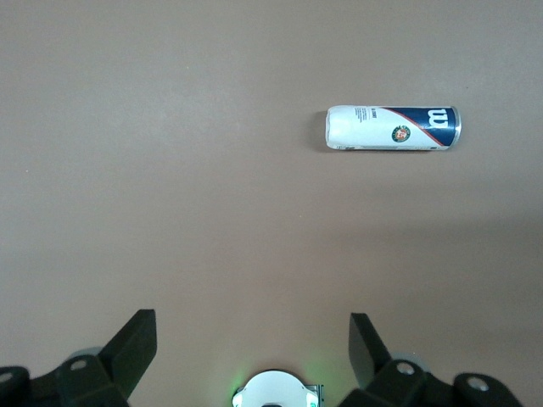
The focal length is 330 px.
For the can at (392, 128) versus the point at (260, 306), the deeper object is the point at (260, 306).
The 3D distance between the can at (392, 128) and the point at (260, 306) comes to 432 mm.
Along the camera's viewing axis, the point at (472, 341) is 688 mm out.
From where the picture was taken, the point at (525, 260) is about 649 mm away.
